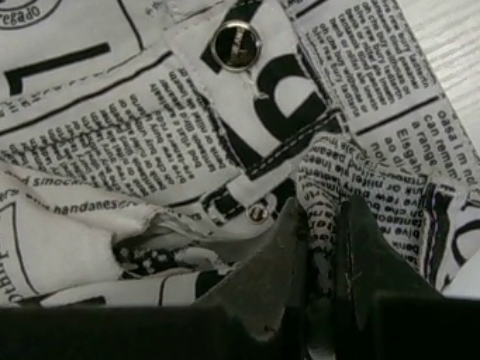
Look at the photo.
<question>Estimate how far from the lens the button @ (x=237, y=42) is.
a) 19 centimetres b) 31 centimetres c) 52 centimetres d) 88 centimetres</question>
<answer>a) 19 centimetres</answer>
